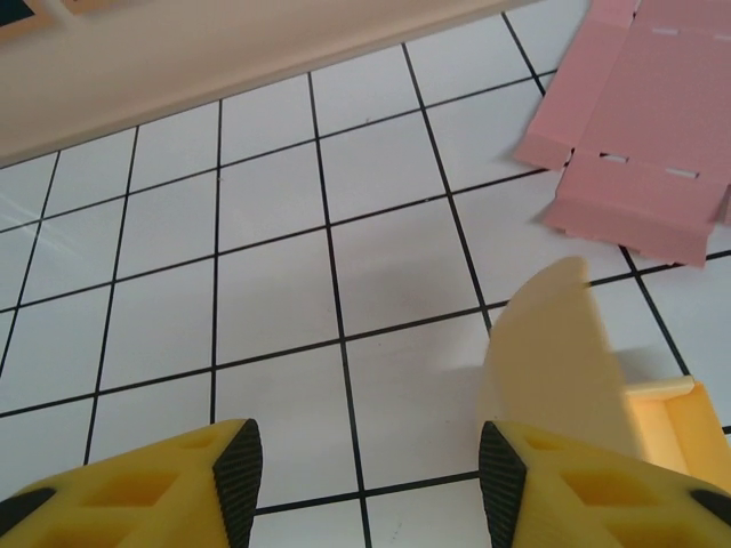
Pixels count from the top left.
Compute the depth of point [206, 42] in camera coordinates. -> 0.466 m
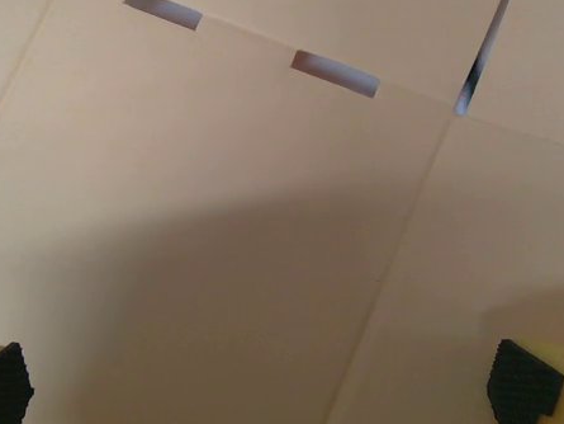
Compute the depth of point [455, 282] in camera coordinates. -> 0.110 m
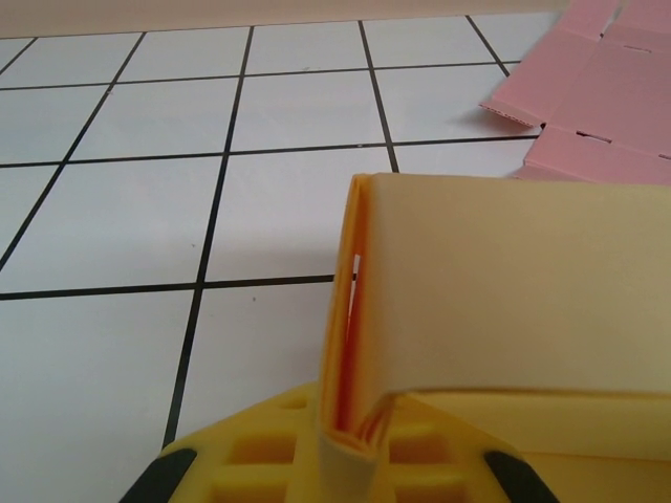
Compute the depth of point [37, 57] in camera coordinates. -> 0.353 m
